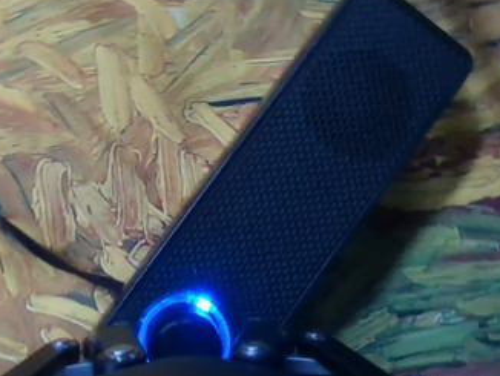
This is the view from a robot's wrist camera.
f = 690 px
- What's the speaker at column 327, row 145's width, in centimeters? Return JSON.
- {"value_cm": 5.6}
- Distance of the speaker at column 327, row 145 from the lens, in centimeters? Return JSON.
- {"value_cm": 26.5}
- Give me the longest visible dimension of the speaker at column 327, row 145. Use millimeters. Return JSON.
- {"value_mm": 141}
